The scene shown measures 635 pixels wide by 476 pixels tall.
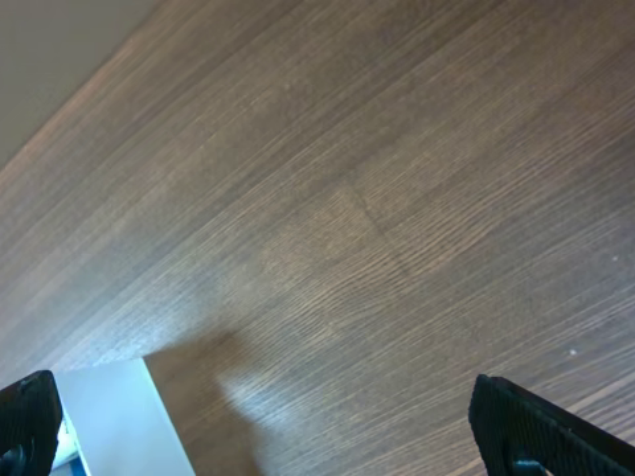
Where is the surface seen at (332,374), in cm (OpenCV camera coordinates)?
(1.1, 10.8, 34.2)

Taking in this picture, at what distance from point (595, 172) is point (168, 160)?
0.354 metres

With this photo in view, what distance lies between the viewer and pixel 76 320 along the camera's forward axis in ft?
1.371

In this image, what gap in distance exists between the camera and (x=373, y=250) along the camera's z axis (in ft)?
1.136

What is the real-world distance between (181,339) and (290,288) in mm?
114

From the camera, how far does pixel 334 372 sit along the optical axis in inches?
13.46

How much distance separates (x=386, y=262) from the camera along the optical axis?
0.343m

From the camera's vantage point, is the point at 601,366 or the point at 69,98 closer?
the point at 601,366

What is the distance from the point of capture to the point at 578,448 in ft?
0.226

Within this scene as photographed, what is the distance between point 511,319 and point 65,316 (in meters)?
0.413

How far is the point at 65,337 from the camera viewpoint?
0.419 m

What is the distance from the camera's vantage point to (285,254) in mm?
366

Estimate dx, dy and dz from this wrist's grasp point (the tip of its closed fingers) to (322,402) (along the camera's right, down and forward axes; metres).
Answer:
(0.012, 0.096, 0.247)

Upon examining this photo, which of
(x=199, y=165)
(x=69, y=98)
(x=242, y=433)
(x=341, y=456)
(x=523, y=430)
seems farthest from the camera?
(x=69, y=98)

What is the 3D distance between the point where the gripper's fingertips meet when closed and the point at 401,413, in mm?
259

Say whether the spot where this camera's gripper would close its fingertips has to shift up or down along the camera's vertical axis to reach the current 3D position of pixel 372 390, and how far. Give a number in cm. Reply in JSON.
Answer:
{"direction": "down", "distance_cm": 8.2}

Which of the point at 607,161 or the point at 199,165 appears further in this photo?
the point at 199,165

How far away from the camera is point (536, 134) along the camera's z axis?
1.071 feet

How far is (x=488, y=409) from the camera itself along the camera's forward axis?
0.305 feet

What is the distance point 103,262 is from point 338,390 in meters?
0.263

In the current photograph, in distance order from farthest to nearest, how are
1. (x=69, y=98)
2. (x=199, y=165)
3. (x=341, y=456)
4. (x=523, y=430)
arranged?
(x=69, y=98), (x=199, y=165), (x=341, y=456), (x=523, y=430)

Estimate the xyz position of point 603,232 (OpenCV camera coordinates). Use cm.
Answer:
(19.2, -0.4, 30.7)

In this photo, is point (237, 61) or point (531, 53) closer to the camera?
point (531, 53)

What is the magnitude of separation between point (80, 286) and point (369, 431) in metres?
0.315

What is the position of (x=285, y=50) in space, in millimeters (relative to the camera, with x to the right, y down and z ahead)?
(-30, -172, 392)

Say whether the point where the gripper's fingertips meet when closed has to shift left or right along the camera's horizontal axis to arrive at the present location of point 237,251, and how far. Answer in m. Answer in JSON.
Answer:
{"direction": "left", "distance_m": 0.062}

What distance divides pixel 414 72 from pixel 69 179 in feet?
1.206
